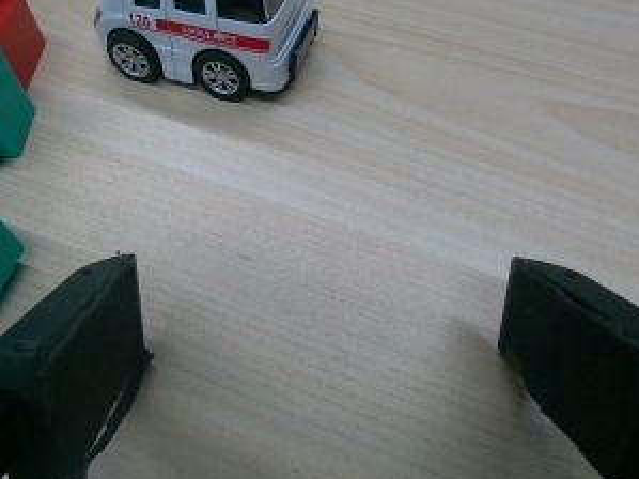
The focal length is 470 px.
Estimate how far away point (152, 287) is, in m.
0.110
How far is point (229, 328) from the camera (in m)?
0.105
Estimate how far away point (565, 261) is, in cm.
11.5
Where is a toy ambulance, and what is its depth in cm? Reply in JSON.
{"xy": [221, 41], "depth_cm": 12.5}
